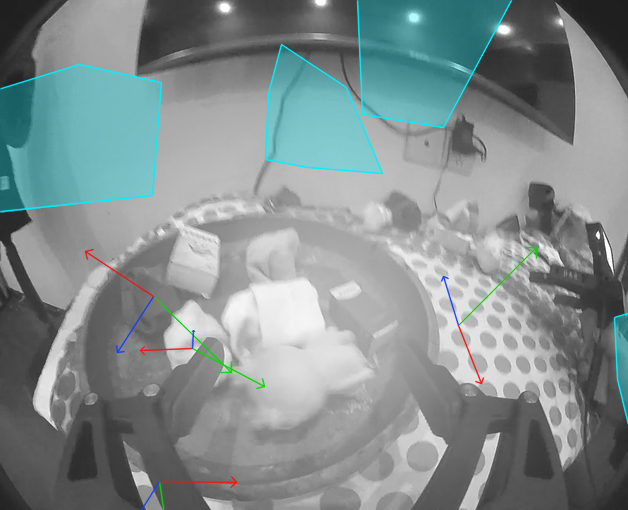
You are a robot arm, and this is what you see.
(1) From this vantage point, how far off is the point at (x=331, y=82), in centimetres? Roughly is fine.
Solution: 34
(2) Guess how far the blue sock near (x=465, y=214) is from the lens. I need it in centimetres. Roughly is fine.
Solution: 33
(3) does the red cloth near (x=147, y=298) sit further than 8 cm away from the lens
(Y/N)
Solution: Y
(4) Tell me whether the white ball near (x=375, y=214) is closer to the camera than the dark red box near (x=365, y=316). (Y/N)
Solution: N
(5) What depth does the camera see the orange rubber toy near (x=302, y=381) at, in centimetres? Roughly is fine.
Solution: 13
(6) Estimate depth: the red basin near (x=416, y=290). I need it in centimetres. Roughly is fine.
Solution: 21
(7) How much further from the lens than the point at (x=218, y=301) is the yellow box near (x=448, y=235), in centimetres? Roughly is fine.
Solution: 12
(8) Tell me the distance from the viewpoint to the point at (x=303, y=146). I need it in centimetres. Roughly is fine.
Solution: 42
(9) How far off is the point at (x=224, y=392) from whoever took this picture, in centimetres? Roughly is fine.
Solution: 15
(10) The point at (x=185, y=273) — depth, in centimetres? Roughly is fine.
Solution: 22
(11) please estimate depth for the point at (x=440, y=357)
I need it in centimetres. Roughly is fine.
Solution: 19
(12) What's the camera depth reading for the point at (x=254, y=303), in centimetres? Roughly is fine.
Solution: 18
